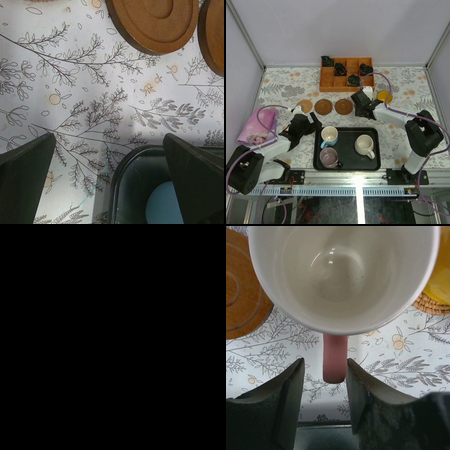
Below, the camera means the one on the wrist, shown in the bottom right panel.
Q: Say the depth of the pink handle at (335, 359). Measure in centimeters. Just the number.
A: 10.9
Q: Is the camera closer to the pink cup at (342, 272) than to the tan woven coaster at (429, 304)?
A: Yes.
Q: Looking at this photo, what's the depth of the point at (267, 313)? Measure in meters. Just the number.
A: 0.179
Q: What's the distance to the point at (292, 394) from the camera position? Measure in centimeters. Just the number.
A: 10.2
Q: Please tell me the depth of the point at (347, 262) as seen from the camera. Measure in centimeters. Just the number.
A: 15.9
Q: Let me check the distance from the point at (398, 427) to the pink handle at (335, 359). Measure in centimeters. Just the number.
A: 6.0
